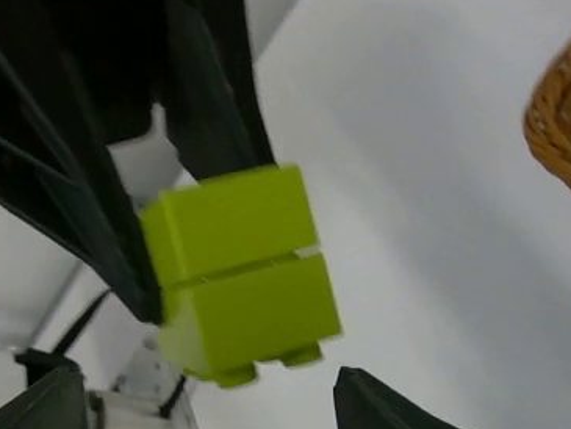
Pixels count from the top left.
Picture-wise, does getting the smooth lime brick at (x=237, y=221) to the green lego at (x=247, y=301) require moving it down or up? down
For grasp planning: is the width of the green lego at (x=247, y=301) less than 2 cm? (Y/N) N
